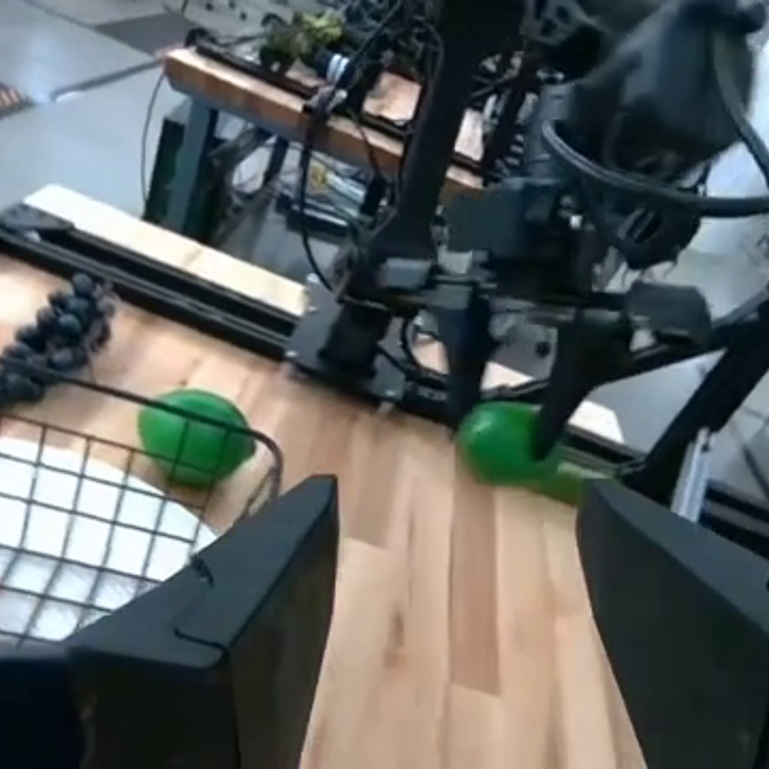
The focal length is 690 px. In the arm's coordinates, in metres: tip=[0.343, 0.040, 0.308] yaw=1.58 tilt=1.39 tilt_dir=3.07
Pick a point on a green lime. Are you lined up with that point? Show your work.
Green lime: pixel (212, 458)
Where the gripper would land if lowered straight down: below the image
Error right in the image ≈ -0.058 m
Error up in the image ≈ 0.330 m
Image right, in the arm's axes = (cos(yaw), sin(yaw)) = (cos(1.58), sin(1.58)) = (-0.009, 1.000)
Image up, in the arm's axes = (-sin(yaw), cos(yaw)) = (-1.000, -0.009)
Move = error right × image right + error up × image up = -0.058 × (-0.009, 1.000) + 0.330 × (-1.000, -0.009) = (-0.329, -0.061) m
New position = tip + move = (0.343, 0.040) + (-0.329, -0.061) = (0.014, -0.021) m
Distance to move = √((-0.329)² + (-0.061)²) = 0.335 m
Lined up (within 0.02 m)? 0.335 ≥ 0.02, so no
